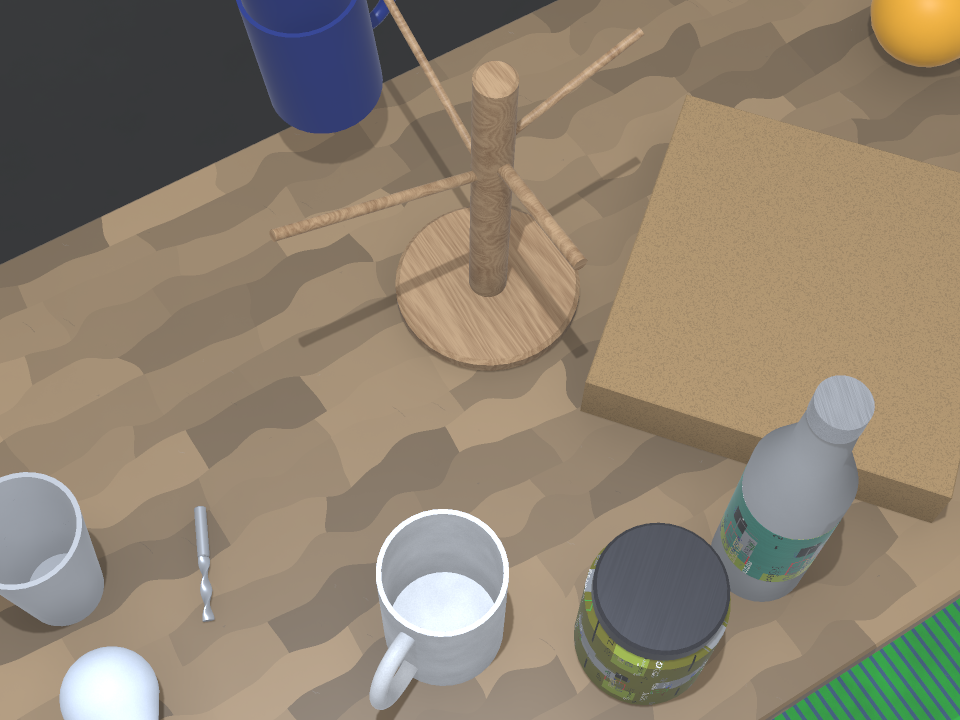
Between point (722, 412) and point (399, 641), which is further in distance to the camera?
point (722, 412)

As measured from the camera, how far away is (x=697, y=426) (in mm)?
927

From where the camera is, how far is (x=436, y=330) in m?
0.976

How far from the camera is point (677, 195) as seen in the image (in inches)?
38.97

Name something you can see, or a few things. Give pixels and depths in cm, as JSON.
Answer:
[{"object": "cup", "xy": [42, 546], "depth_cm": 89.7}, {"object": "bottle", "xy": [794, 493], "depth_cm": 77.2}]

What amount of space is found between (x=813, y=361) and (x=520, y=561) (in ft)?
0.748

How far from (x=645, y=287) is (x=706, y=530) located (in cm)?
16.3

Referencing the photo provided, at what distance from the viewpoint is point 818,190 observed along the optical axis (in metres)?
0.993

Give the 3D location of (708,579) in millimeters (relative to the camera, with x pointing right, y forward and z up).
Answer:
(126, 803, -121)

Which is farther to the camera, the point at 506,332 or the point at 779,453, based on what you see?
the point at 506,332

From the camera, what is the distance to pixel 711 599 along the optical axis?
2.616ft

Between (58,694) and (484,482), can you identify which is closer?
(58,694)

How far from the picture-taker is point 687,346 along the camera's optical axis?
36.92 inches

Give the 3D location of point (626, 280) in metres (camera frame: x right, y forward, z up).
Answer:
(0.097, 0.959, 0.053)

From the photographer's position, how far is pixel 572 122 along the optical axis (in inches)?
42.18

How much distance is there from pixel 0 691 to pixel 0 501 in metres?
0.126

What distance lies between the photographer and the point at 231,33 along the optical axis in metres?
1.219

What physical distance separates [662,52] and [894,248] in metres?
0.247
